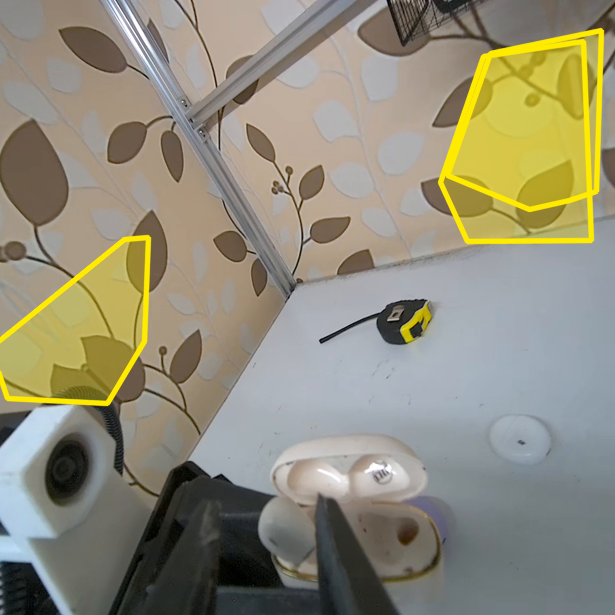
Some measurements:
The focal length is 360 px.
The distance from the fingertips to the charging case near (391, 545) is 4.6 centimeters.
